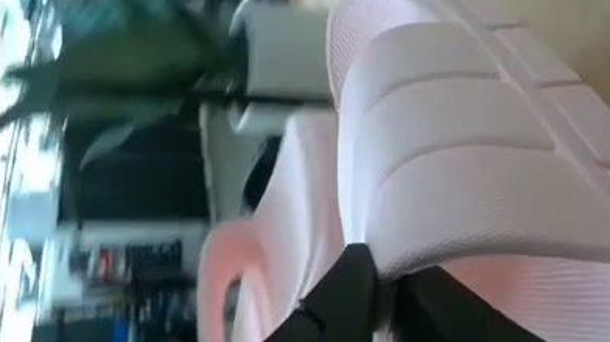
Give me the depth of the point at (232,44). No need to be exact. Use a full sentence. The point at (232,44) sits 14 in from the camera.
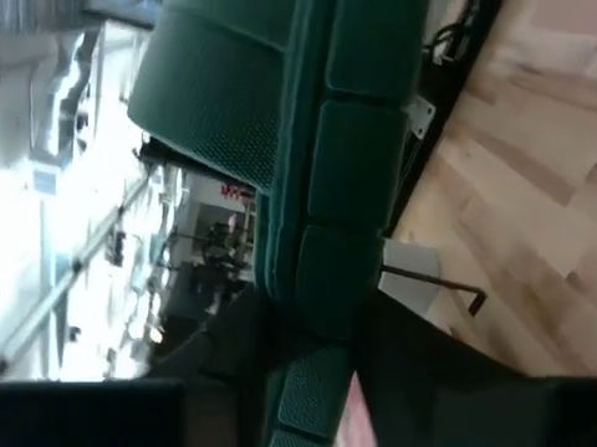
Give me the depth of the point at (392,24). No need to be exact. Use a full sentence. The point at (392,24) sits 3 in from the camera.
